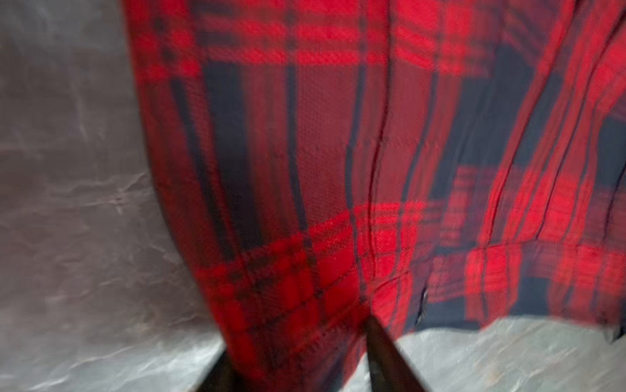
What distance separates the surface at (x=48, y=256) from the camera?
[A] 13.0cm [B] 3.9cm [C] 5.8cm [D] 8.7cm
[D] 8.7cm
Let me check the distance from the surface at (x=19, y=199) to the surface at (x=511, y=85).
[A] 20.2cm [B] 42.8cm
[A] 20.2cm
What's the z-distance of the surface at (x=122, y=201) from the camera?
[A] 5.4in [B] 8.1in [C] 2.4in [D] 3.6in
[D] 3.6in
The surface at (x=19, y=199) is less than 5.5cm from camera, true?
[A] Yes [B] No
[B] No
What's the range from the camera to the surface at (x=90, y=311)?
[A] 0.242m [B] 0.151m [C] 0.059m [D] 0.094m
[D] 0.094m
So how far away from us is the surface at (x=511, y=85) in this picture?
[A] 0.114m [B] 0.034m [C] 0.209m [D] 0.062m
[A] 0.114m
